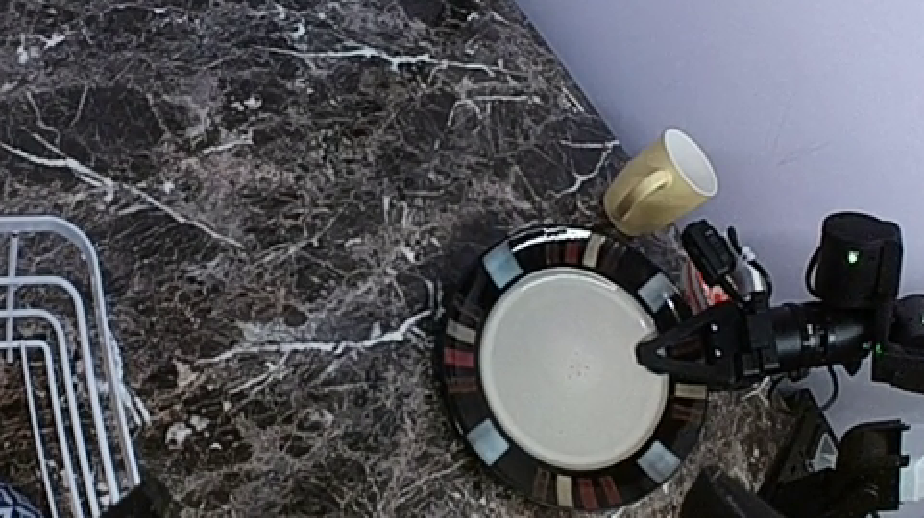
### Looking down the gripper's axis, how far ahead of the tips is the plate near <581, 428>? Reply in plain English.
For the fingertips to be even with the plate near <581, 428>, the arm must advance 266 millimetres.

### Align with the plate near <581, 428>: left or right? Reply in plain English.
In this image, the plate near <581, 428> sits on the gripper's right.

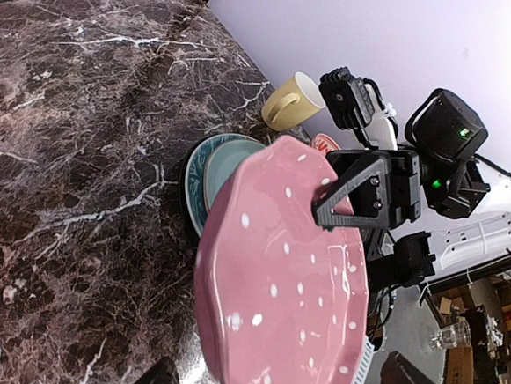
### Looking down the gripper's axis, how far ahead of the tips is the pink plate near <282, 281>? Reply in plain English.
For the fingertips to be even with the pink plate near <282, 281>, the arm must advance 88 millimetres.

